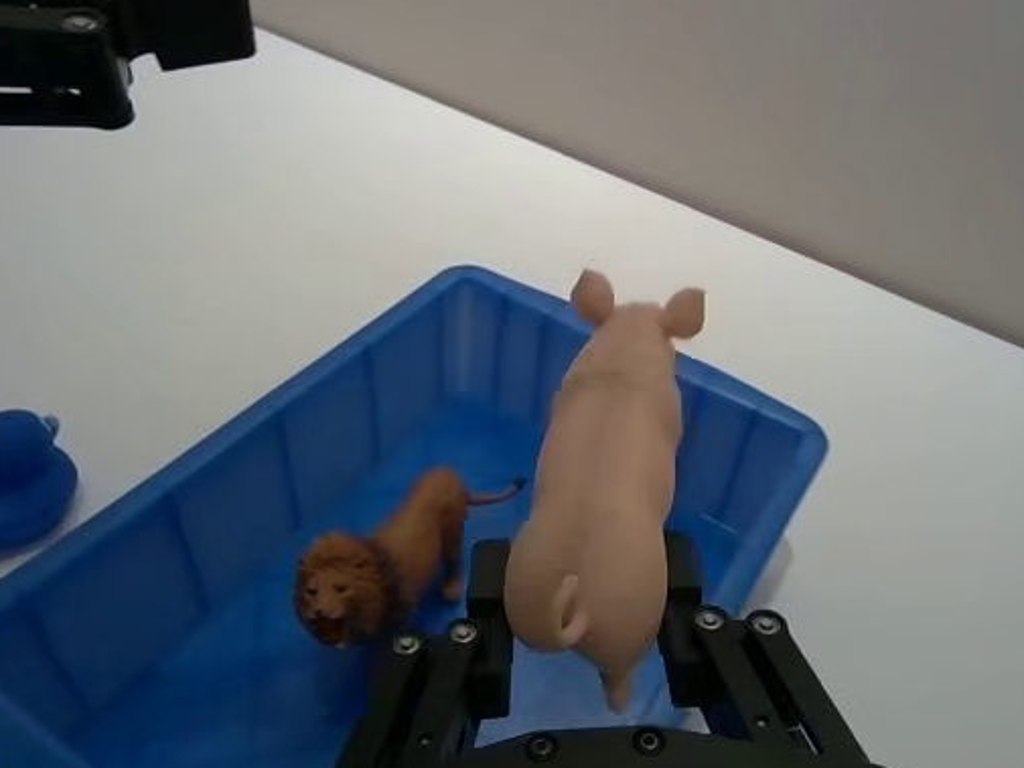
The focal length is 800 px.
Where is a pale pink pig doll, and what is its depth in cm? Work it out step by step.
Location: (587, 562)
Edges: (535, 479), (669, 502)
Apparent span = √((669 - 535)² + (502 - 479)²) = 136 px
True span ≈ 2.7 cm
Distance from the camera = focal length × true span / apparent span = 800 × 2.7 / 136 = 15.9 cm
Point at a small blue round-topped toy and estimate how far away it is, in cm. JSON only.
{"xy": [9, 491], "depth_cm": 30.7}
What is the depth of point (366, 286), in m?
0.466
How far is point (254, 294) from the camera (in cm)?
45.0
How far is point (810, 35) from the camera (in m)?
0.471
